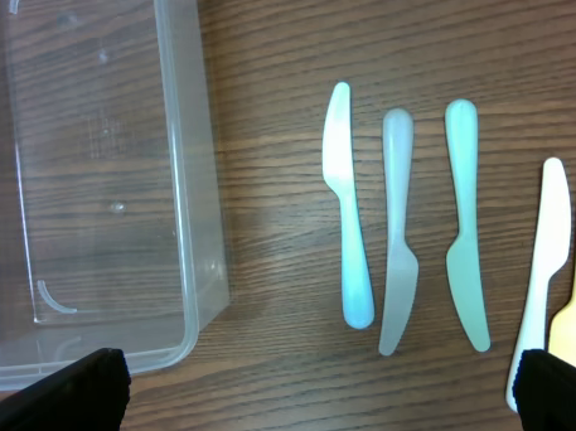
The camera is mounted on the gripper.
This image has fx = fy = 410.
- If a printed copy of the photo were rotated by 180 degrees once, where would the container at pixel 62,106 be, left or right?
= right
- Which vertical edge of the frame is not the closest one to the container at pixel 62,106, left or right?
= right
